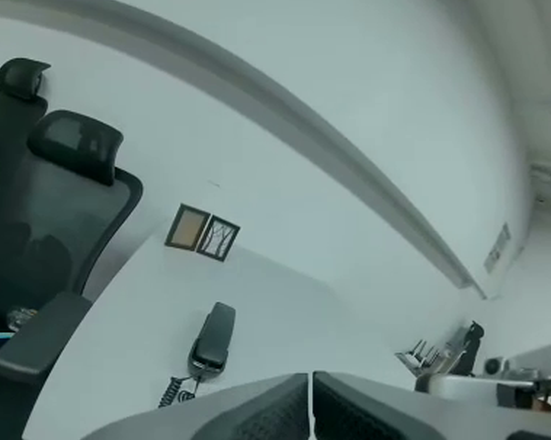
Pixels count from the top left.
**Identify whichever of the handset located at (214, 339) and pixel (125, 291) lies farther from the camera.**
Pixel (125, 291)

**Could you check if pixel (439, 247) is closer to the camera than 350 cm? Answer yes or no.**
Yes

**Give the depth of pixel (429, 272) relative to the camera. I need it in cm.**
153.5 cm

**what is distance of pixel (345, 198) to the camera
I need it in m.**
1.181 m

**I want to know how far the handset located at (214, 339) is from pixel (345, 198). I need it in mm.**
1046 mm

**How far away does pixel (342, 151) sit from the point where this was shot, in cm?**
110.9 cm

